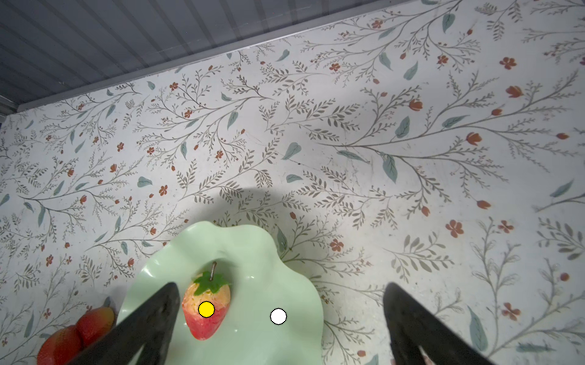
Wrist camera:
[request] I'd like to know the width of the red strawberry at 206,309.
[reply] Approx. 4.9 cm.
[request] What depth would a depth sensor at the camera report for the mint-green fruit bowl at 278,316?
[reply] Approx. 23.5 cm.
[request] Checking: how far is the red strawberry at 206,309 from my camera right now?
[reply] Approx. 21.5 cm.
